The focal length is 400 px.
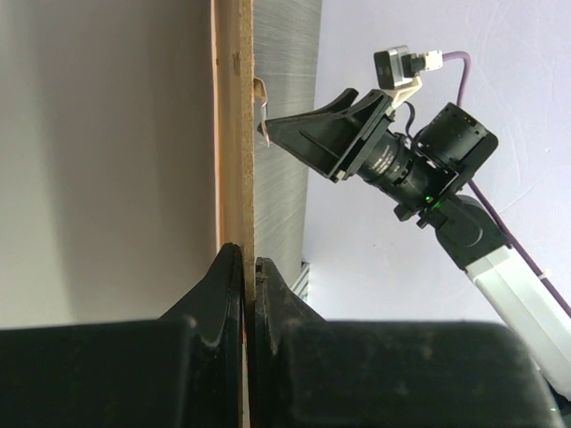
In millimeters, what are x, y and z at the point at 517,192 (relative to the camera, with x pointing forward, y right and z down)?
(709, 395, -38)

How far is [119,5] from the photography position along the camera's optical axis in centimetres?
25.1

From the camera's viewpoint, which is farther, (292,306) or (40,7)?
(40,7)

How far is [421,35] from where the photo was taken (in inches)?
26.57

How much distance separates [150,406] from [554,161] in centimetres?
79.5

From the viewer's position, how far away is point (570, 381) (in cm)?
44.1

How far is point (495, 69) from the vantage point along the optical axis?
0.66 m

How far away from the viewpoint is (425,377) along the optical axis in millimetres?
32

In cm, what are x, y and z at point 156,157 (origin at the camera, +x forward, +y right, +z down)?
(31.4, -10.3, -4.5)

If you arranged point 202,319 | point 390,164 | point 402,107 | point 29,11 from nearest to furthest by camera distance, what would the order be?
point 202,319
point 29,11
point 390,164
point 402,107

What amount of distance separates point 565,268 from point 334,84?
51.8cm

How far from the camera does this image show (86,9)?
8.98 inches

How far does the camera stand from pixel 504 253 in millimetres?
432

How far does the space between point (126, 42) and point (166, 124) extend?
2.86 inches

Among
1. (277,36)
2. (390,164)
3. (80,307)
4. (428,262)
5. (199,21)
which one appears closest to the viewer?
(80,307)

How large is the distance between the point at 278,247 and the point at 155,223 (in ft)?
1.13

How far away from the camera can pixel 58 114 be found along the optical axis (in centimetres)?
22.1

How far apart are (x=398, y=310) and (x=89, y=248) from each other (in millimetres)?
710

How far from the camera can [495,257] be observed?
434 mm

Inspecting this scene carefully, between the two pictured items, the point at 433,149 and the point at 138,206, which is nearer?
the point at 138,206

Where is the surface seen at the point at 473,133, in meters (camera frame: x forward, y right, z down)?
(0.425, 0.192, -0.083)

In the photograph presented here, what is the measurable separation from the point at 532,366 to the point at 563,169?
0.78 metres

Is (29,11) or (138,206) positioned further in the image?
(138,206)
